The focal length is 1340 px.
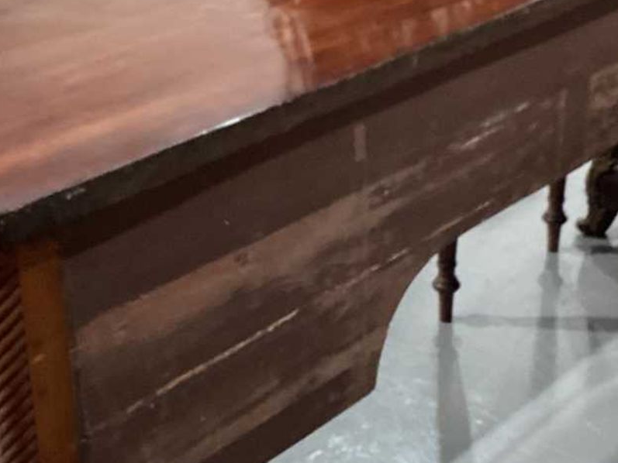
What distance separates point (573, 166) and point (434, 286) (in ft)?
3.14

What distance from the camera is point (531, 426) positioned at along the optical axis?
2.31 m

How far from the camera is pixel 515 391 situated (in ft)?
7.90

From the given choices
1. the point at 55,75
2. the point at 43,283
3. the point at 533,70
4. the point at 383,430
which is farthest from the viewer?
the point at 383,430

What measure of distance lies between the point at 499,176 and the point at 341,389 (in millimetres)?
326

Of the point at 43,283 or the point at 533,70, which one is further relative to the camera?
the point at 533,70

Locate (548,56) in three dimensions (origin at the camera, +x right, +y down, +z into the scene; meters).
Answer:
(0.28, -0.21, 1.55)

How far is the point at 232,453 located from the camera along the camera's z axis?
4.30ft

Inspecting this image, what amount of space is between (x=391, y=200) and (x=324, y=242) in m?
0.11

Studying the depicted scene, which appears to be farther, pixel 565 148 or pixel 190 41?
pixel 565 148

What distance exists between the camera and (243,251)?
124 centimetres

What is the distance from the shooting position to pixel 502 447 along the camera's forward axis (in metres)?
2.26

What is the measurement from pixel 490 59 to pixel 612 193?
59.0 inches

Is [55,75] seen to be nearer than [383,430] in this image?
Yes

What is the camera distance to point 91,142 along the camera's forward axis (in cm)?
113

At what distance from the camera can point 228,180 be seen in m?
1.20

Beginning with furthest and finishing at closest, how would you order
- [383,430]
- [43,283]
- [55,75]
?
[383,430]
[55,75]
[43,283]

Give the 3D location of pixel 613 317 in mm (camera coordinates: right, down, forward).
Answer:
(609, 171, 2642)

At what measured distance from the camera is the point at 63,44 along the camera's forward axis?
138 centimetres

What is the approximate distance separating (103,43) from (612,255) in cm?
175

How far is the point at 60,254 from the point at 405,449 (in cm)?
129

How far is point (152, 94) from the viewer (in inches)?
48.6

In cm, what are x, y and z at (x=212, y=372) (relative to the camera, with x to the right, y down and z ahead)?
(-9, 13, 125)
